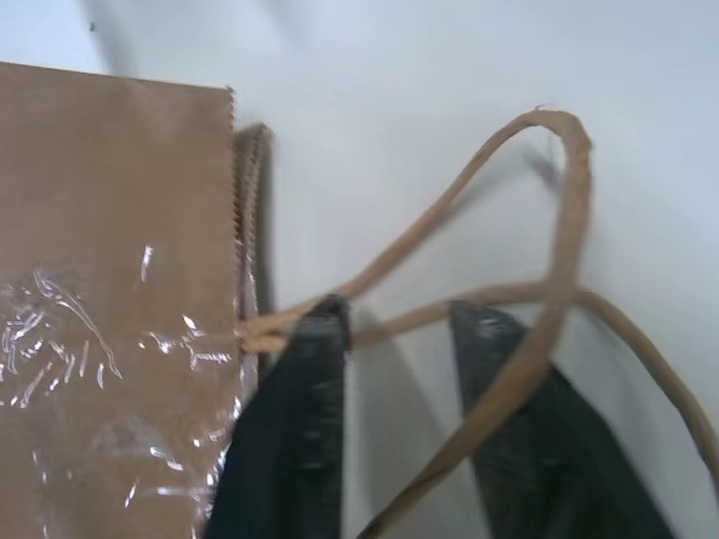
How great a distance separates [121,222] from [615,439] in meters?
0.11

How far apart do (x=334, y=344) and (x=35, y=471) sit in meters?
0.07

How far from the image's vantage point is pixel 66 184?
0.11 meters

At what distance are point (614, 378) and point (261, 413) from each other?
0.07 metres

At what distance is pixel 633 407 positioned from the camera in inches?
3.39

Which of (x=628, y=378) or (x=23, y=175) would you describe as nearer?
(x=628, y=378)

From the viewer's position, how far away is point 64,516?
9.7cm

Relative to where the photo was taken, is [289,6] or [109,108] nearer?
[109,108]

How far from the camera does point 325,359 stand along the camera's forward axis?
0.254ft

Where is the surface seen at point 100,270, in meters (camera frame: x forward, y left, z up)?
(0.111, 0.060, 0.000)

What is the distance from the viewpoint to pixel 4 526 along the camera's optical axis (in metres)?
0.10

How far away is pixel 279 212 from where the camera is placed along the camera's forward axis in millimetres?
133

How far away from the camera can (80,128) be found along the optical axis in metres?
0.11

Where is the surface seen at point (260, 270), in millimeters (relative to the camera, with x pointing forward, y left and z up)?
(131, 27, 0)

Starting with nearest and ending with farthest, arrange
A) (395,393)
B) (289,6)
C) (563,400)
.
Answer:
(563,400), (395,393), (289,6)

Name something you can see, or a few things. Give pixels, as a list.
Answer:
- cord handles (541, 284)

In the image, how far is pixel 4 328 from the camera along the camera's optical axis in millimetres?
107

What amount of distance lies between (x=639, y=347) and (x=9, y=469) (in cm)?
12.8
